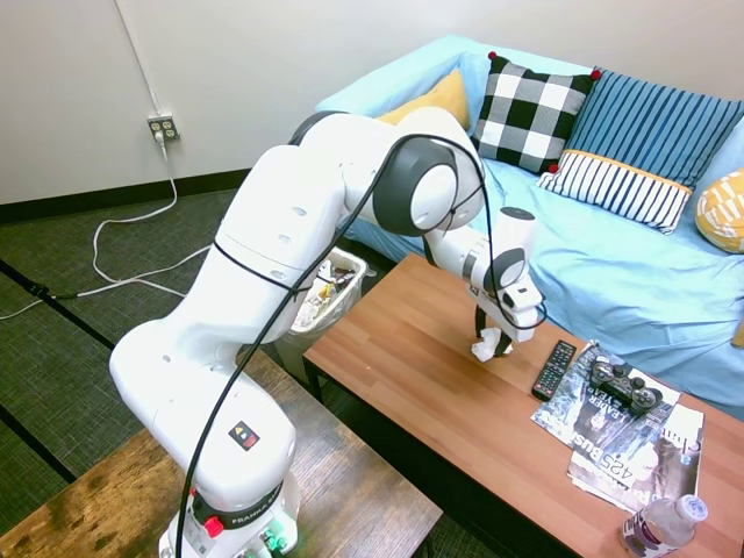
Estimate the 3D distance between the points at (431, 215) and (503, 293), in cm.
48.6
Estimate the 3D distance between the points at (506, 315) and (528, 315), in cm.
5.2
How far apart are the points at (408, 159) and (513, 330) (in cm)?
57.9
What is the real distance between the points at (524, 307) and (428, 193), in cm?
51.4
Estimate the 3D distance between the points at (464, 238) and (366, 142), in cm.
40.6
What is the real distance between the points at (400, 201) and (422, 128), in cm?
14.8
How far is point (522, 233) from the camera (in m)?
0.84
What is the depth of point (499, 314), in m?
0.96
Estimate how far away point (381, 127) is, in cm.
49.5
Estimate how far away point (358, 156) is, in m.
0.48
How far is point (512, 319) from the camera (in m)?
0.93
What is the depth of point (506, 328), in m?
0.95
